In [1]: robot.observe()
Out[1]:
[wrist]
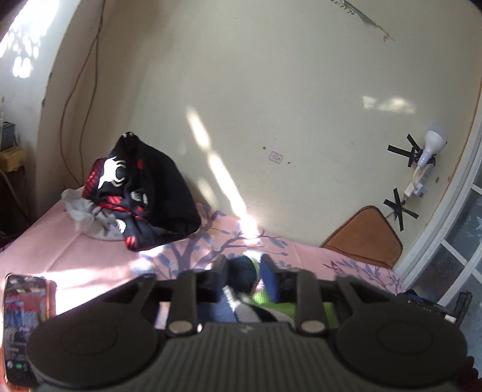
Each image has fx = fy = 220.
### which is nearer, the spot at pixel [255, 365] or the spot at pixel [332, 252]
The spot at pixel [255, 365] is the nearer one.

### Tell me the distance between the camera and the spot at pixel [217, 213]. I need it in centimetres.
The camera is 59.8 centimeters from the spot at pixel [217, 213].

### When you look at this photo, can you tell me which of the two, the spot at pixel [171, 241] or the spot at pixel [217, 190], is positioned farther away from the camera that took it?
The more distant is the spot at pixel [217, 190].

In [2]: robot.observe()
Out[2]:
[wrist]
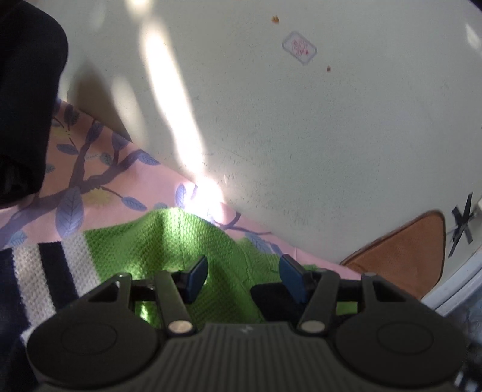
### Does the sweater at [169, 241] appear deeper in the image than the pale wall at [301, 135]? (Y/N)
N.

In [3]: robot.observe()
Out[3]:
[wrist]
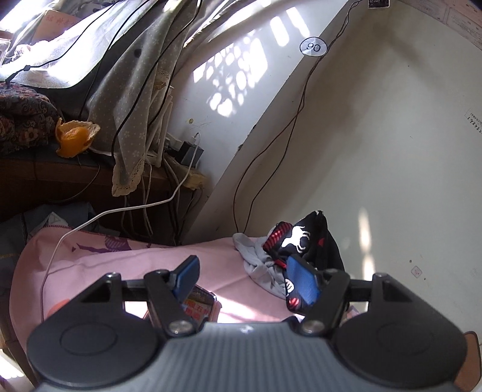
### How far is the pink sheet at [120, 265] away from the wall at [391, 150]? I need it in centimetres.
Best guess: 65.1 centimeters.

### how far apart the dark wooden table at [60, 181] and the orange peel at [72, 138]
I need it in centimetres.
7.3 centimeters or so.

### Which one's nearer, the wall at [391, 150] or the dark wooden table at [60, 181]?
The dark wooden table is nearer.

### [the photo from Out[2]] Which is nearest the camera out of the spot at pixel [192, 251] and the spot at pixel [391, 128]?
It's the spot at pixel [192, 251].

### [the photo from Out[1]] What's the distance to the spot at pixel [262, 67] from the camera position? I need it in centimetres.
Its depth is about 45.0 centimeters.

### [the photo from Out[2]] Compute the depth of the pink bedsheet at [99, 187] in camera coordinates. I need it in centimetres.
I'd say 17.7 centimeters.

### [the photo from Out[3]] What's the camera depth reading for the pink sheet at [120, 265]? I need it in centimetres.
Depth: 25.3 centimeters.

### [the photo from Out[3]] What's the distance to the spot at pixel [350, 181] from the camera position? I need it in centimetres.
56.0 centimeters, roughly.

